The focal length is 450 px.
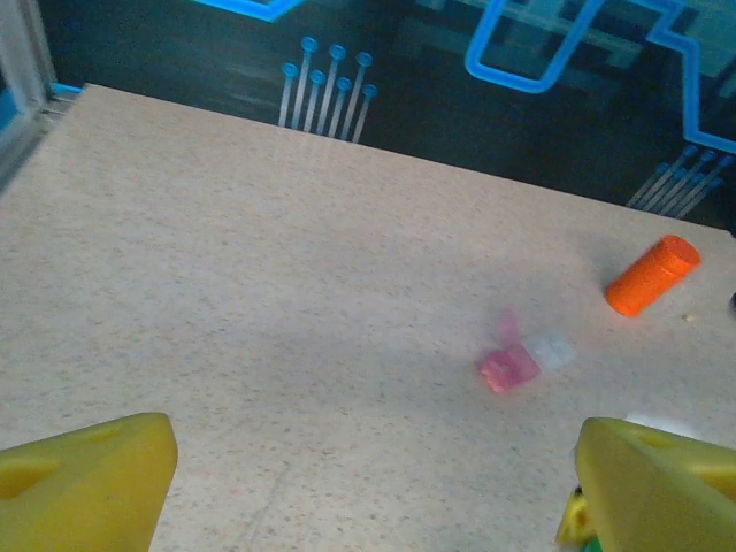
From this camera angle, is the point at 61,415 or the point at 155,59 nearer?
the point at 61,415

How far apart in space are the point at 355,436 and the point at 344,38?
18.74 inches

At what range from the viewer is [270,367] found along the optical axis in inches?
16.14

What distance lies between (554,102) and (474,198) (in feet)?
0.573

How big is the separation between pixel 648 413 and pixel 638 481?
519mm

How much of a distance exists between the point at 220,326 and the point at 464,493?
0.873 ft

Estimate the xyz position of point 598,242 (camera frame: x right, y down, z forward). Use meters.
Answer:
(0.359, -0.052, 0.693)

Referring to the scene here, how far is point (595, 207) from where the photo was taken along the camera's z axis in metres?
0.758

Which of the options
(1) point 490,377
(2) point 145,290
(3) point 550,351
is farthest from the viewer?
(3) point 550,351

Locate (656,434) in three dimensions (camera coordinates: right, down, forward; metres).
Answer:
(0.052, 0.028, 0.079)

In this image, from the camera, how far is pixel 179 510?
32.0cm

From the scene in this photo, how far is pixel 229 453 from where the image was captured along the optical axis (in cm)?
35.3

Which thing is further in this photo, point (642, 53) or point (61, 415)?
point (642, 53)

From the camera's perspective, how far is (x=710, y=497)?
0.061 metres

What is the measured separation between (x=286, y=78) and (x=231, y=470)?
490 mm

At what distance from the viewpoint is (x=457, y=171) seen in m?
0.706

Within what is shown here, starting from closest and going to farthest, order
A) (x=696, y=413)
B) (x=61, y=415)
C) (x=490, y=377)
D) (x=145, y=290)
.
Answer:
1. (x=61, y=415)
2. (x=145, y=290)
3. (x=490, y=377)
4. (x=696, y=413)

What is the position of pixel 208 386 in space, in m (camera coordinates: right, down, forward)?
(-0.137, 0.096, 0.383)

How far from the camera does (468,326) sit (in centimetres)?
50.8

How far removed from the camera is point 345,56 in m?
0.583

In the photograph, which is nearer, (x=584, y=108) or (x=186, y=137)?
(x=186, y=137)

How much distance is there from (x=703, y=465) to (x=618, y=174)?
78.5cm

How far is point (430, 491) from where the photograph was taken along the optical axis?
0.378 meters
